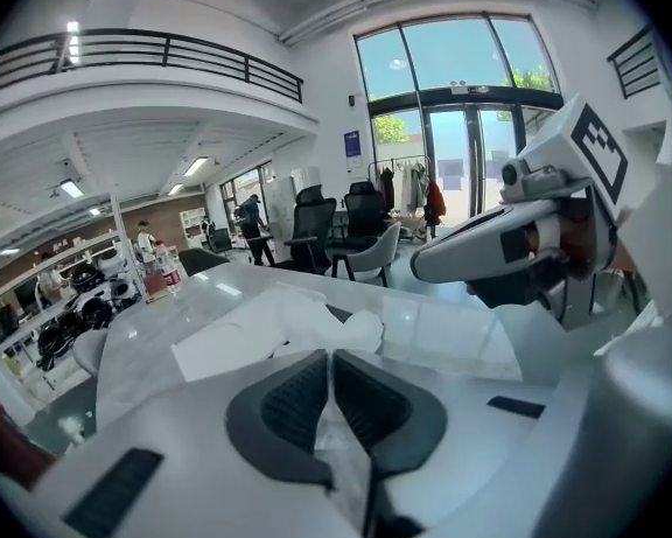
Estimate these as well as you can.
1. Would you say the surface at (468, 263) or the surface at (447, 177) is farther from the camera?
The surface at (447, 177) is the more distant one.
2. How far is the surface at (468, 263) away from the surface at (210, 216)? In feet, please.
~20.3 feet
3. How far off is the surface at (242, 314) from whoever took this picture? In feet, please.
That's 0.9 feet.
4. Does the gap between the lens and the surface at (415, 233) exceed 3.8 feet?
Yes.
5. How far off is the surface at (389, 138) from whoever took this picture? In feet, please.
It's roughly 8.9 feet from the lens.
